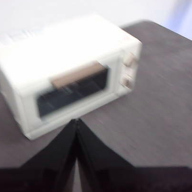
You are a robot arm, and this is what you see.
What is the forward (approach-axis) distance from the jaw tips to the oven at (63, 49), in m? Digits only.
0.445
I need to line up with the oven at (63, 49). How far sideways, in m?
left by 0.034
